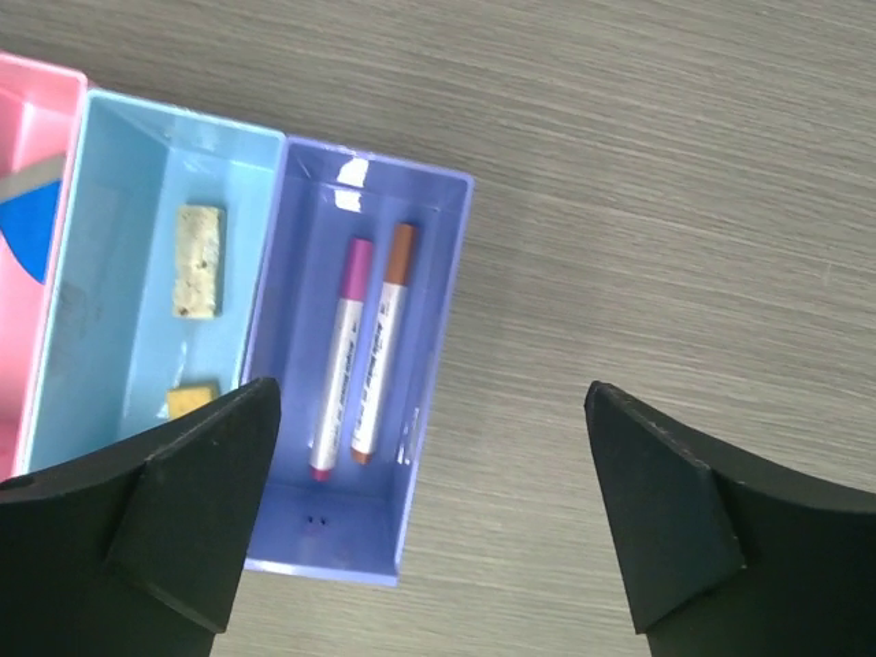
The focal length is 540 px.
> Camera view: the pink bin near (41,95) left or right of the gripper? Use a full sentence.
With the gripper as reference, the pink bin near (41,95) sits to the left.
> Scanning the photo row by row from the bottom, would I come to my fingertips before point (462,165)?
Yes.
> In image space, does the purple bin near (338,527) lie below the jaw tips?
Yes.
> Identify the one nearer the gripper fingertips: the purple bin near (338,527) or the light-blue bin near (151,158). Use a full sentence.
Looking at the purple bin near (338,527) and the light-blue bin near (151,158), the one closer to the robot's fingers is the purple bin.
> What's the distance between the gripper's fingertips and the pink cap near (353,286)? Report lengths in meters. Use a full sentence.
The gap between the jaw tips and the pink cap near (353,286) is about 0.133 metres.
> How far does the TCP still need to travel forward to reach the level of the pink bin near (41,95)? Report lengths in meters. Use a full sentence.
Only counting the approach direction, the pink bin near (41,95) is forward of the fingertip plane by 0.142 metres.
